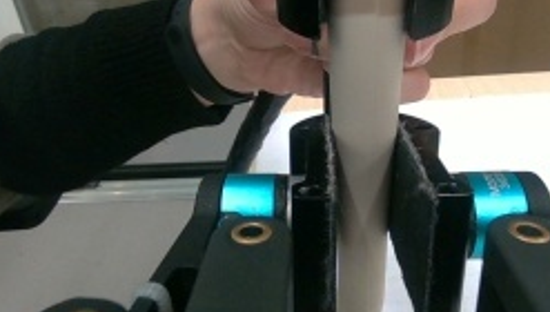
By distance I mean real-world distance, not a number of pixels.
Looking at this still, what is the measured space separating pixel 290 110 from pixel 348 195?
0.468 m

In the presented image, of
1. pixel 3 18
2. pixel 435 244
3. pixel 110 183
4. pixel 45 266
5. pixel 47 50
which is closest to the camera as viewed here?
pixel 435 244

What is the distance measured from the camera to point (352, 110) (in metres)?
0.087

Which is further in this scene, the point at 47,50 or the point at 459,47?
the point at 459,47

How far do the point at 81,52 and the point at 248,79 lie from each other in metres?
0.098

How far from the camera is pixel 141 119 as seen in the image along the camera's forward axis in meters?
0.283

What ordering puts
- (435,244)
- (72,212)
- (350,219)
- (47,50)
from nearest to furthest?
(435,244)
(350,219)
(47,50)
(72,212)

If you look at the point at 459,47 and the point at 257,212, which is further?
the point at 459,47

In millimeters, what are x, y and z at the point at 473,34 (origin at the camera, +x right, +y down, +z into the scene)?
(773, -474, 1818)

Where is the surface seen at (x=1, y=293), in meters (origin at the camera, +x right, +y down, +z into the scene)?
(-0.650, 0.325, 1.210)

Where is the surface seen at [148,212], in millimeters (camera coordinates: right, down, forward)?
(-359, 161, 1419)

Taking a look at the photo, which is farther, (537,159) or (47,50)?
(537,159)

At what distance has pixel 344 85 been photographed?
85 mm

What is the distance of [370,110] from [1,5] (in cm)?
199.9

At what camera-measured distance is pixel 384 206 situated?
0.328 feet

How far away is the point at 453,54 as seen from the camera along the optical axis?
1.871 metres

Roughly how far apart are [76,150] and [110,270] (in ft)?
3.342

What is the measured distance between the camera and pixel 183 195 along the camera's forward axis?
148.0cm

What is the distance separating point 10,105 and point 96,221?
118.3 cm

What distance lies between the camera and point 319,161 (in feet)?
0.284

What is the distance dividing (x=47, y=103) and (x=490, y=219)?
10.57 inches

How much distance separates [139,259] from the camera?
1257mm

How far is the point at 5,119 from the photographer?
0.982 feet
